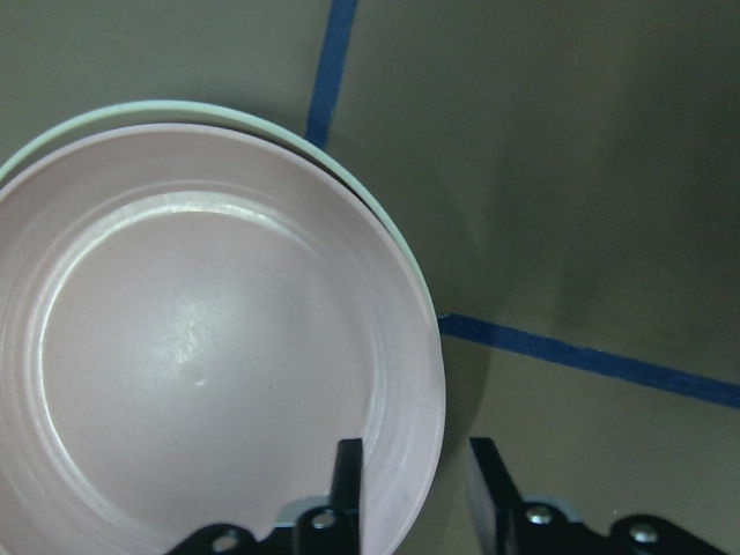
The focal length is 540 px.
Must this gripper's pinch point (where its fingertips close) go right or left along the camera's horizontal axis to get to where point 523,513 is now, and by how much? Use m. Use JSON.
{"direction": "right", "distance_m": 0.019}

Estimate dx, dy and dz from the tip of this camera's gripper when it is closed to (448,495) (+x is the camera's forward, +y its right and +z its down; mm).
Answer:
(81, 21, 40)

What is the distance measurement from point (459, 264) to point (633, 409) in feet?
0.321

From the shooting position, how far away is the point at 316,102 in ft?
0.698

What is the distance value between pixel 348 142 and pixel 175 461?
0.521ft

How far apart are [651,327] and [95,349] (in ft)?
0.772

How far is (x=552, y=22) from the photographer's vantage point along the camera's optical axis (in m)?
0.201

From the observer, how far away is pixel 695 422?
0.228m

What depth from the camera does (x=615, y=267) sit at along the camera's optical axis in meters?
0.217

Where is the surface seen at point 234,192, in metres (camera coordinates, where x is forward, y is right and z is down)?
(0.211, -0.055, -0.034)

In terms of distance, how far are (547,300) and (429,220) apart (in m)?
0.059

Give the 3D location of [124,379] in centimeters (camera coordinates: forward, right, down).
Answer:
(23.3, -10.8, 4.4)

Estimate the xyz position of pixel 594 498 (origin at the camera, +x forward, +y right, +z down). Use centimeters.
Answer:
(23.8, 9.8, 9.7)

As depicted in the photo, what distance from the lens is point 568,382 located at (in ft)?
0.748

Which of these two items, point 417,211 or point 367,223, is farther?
point 417,211

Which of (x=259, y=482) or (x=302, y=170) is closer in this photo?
(x=302, y=170)

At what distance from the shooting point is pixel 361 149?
0.705ft

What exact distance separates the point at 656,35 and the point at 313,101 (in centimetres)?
13.2

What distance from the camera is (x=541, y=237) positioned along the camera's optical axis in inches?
8.55

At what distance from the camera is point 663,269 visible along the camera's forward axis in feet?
0.710

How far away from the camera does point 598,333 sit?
223 millimetres

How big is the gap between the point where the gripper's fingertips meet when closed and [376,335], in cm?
6.8

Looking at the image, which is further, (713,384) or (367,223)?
(713,384)

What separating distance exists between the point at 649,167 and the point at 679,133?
0.64 inches

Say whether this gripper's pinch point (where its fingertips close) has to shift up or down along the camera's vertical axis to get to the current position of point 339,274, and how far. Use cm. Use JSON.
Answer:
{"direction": "up", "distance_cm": 5.9}
